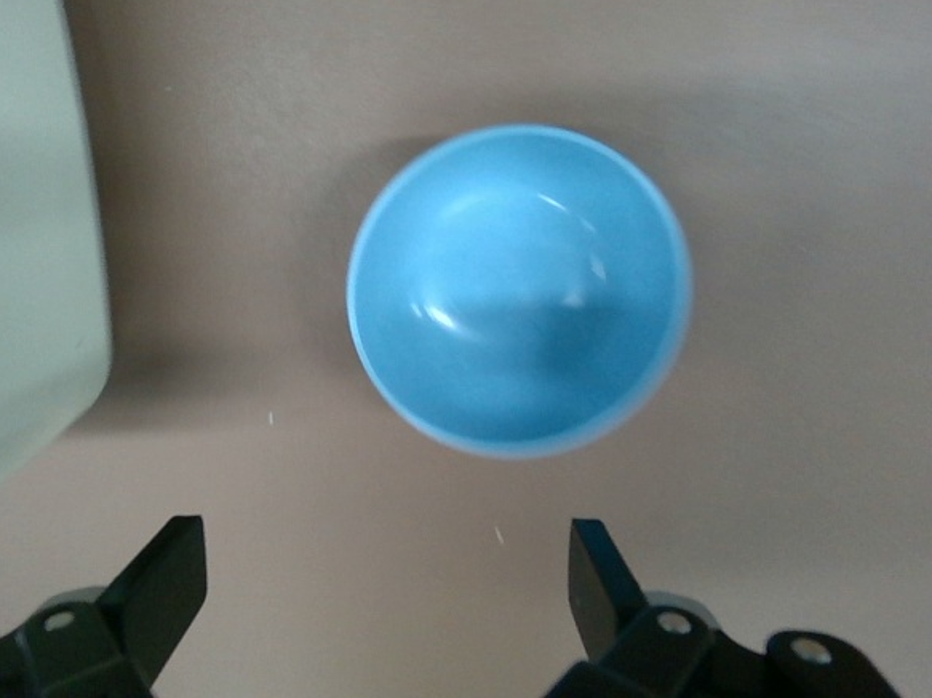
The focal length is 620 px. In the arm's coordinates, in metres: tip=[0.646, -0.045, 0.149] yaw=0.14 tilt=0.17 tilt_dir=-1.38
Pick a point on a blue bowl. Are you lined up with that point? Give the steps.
Blue bowl: at (518, 286)
Going straight down, the gripper lands at: (397, 416)
Offset right in the image ≈ 0.056 m
Offset up in the image ≈ 0.044 m
Image right, in the arm's axes = (cos(yaw), sin(yaw)) = (cos(0.14), sin(0.14)) = (0.990, 0.140)
Image up, in the arm's axes = (-sin(yaw), cos(yaw)) = (-0.140, 0.990)
Move = offset right × image right + offset up × image up = 0.056 × (0.990, 0.140) + 0.044 × (-0.140, 0.990) = (0.049, 0.051) m
New position = tip + move = (0.646, -0.045) + (0.049, 0.051) = (0.695, 0.006) m
Length of the move = √(0.049² + 0.051²) = 0.071 m
Lined up (within 0.02 m)? 0.071 ≥ 0.02, so no
